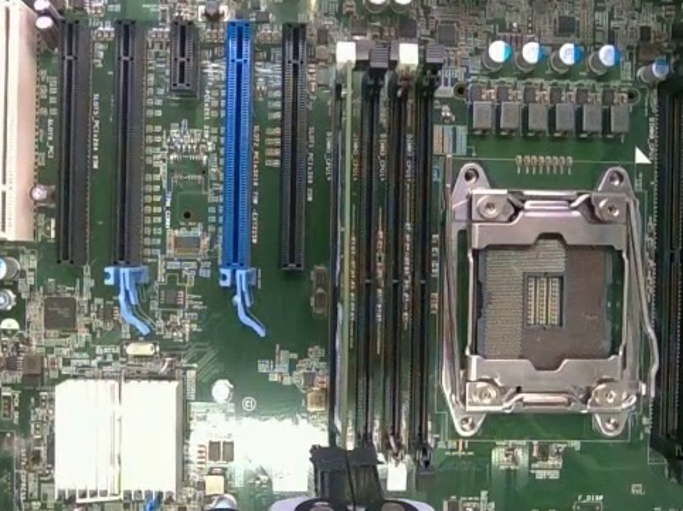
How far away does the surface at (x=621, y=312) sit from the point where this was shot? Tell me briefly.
Roughly 21.6 cm from the viewpoint.

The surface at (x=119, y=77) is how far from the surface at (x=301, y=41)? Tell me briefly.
It comes to 6.7 cm.

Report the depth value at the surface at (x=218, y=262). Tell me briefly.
Maybe 20.9 cm.

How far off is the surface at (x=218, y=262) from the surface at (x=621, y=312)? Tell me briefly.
Somewhere around 15.4 cm.

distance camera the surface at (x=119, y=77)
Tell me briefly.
Looks like 20.0 cm.

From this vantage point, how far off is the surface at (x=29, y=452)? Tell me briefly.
Looks like 20.4 cm.

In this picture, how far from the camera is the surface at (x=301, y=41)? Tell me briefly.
20.0 cm, roughly.

